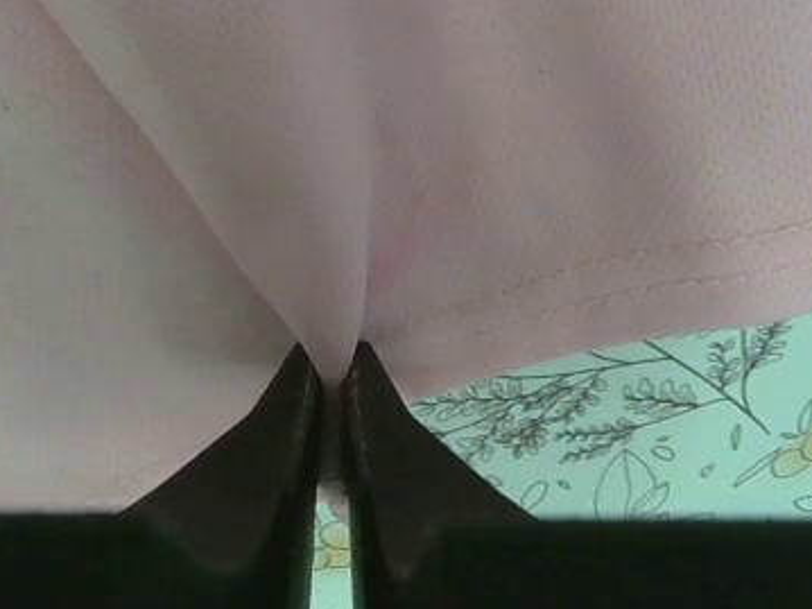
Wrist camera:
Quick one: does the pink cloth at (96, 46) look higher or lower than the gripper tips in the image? higher
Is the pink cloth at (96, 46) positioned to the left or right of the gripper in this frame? left
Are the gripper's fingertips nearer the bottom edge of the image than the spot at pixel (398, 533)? no
